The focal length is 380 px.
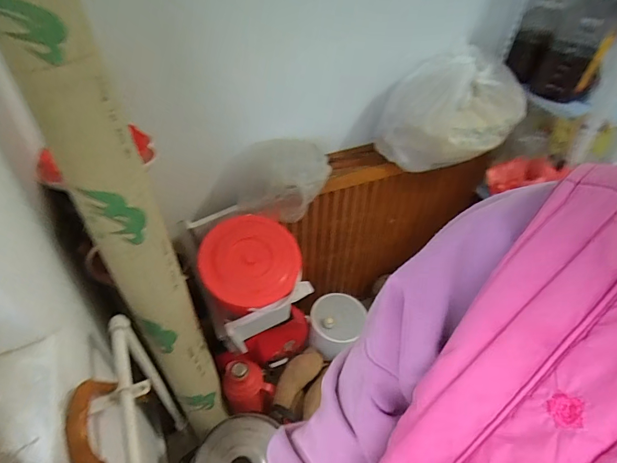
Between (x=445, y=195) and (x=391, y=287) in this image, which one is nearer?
(x=391, y=287)

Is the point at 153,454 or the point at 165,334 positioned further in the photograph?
the point at 153,454

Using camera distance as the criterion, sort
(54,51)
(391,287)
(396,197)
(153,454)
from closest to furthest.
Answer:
(391,287) → (54,51) → (153,454) → (396,197)

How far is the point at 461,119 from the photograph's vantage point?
1.164 m

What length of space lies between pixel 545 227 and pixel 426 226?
1.347m

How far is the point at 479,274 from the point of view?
0.186 metres

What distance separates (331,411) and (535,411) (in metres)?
0.147

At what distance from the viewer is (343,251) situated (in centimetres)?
140.8

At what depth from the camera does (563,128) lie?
150.1cm

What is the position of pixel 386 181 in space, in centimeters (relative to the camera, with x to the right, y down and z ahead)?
(25.9, -16.6, 127.0)

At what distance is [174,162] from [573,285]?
988 millimetres

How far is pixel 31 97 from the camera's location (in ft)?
1.735

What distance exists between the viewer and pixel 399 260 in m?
1.489

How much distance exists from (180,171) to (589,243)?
100.0 centimetres

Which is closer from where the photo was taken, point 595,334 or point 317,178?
point 595,334

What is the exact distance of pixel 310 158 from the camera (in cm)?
108.2

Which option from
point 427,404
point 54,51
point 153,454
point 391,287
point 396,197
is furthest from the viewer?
point 396,197

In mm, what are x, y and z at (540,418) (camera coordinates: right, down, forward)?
(88, 71, 148)

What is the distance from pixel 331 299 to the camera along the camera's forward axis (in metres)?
1.348

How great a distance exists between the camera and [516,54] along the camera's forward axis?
4.045ft

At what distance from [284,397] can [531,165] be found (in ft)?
3.571

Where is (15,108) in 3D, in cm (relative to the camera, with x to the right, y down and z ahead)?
(-50.7, -21.3, 64.2)

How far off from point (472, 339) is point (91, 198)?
0.626m
